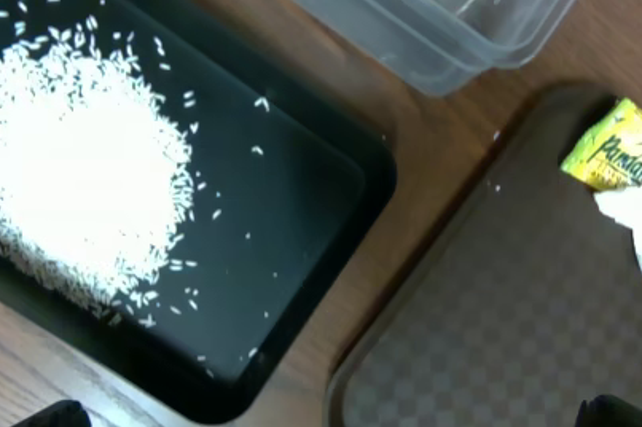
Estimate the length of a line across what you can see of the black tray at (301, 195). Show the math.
Actual size ≈ 20.7 cm
Edges: (1, 300), (191, 4)
Size in pixels = √((191 - 1)² + (300 - 4)²) = 352 px
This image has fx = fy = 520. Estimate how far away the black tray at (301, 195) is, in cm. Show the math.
Distance = focal length × actual size / size in pixels = 520 × 20.7 / 352 = 30.6 cm
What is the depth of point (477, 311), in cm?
33.5
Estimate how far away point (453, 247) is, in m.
0.335
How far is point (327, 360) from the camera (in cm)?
32.7
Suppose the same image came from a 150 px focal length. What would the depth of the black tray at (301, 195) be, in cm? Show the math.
Distance = focal length × actual size / size in pixels = 150 × 20.7 / 352 = 8.8 cm
